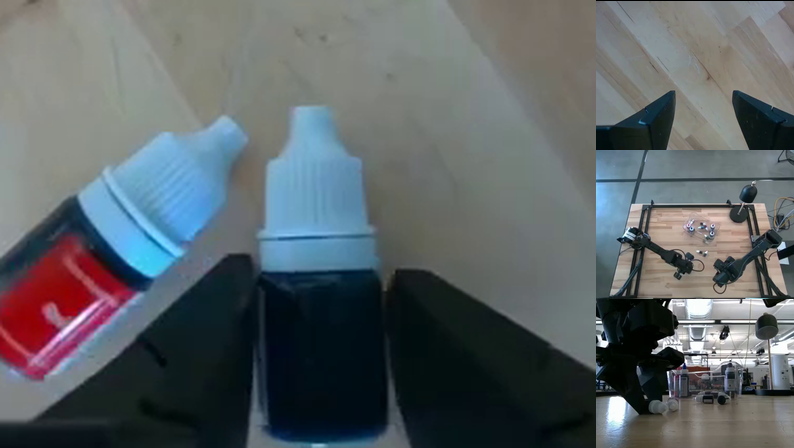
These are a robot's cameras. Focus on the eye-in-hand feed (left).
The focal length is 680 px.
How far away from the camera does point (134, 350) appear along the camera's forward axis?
0.238ft

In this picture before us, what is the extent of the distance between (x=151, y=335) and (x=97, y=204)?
27 millimetres

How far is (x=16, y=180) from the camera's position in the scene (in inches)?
4.43

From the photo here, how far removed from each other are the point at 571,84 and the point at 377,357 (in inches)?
2.17

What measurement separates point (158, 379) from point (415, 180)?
2.34 inches

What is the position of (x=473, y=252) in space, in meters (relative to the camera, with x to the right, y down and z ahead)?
(0.028, 0.004, 0.110)

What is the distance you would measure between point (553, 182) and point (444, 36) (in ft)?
0.10

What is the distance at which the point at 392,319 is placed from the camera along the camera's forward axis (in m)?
0.10

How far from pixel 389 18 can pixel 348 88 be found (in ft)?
0.05

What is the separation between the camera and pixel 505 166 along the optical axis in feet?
0.36

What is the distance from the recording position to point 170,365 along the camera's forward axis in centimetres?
7.0

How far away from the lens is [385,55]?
0.11 meters

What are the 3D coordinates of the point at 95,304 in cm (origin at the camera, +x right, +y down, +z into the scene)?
(-2.8, 1.1, 9.4)

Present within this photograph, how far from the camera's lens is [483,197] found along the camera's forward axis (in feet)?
0.36

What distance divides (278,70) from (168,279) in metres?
0.04

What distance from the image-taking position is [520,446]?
0.07m

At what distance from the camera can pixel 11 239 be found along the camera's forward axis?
0.11 m

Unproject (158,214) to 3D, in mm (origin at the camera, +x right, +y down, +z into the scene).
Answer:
(-20, -1, 96)
